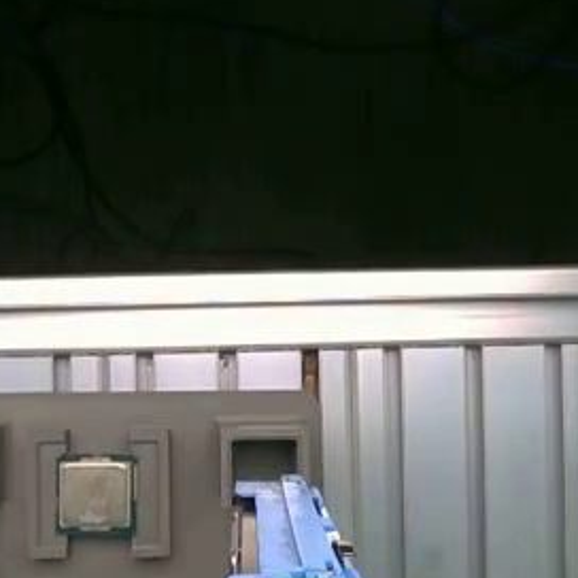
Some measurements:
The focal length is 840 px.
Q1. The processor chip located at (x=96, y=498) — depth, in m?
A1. 0.384 meters

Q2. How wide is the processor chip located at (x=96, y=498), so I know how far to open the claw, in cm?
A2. 3.5 centimeters

